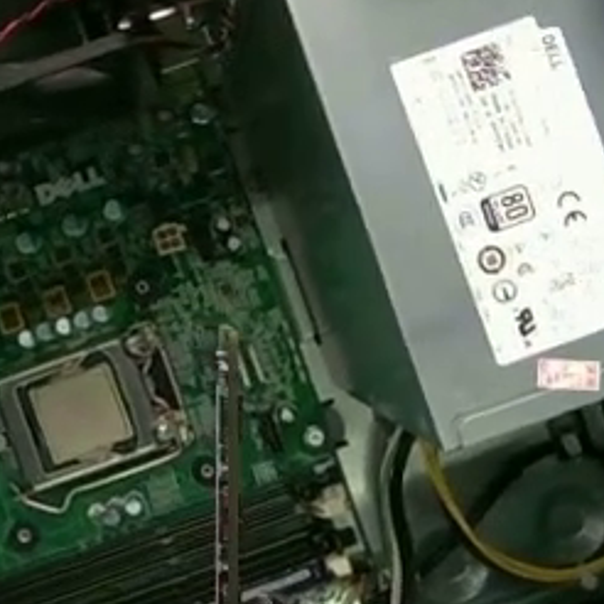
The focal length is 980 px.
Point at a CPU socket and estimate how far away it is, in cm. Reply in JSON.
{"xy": [89, 416], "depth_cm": 36.9}
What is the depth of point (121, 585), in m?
0.370
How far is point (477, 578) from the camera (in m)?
0.387
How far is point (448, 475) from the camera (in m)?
0.387
